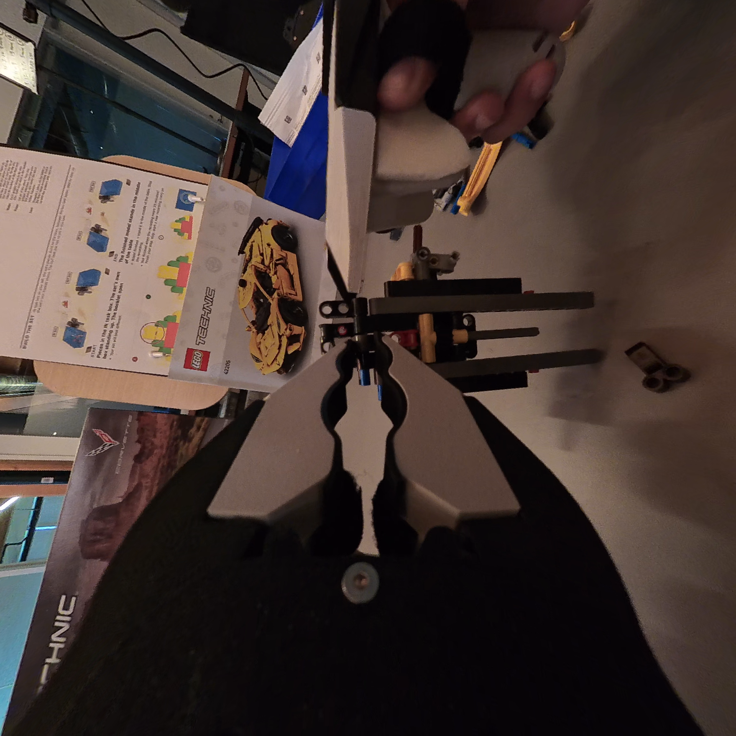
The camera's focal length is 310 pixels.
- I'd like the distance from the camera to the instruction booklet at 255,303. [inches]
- Looking through the camera, the instruction booklet at 255,303 is about 16.3 in away.
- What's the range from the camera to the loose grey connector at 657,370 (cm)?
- The loose grey connector at 657,370 sits 14.0 cm from the camera.
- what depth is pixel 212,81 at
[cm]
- The camera sees pixel 212,81 at a depth of 363.7 cm.
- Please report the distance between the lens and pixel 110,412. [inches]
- From the lens, pixel 110,412 is about 15.3 in away.
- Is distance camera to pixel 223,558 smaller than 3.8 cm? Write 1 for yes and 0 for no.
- 0
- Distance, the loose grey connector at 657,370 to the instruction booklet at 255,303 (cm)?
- The 3D distance between the loose grey connector at 657,370 and the instruction booklet at 255,303 comes to 40.3 cm.
